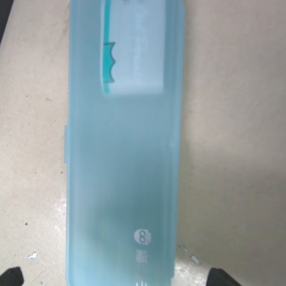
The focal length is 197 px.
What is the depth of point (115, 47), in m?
0.129
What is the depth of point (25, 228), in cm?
17.2
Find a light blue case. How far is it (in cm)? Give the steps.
Pixel: (122, 166)
Opposite edges: (64, 155), (178, 159)
Apparent size = sqrt((178 - 64)**2 + (159 - 155)**2) = 114 px
Actual size ~ 7.9 cm
Distance = focal length * actual size / apparent size = 197 * 7.9 / 114 = 13.7 cm
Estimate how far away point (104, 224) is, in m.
0.136
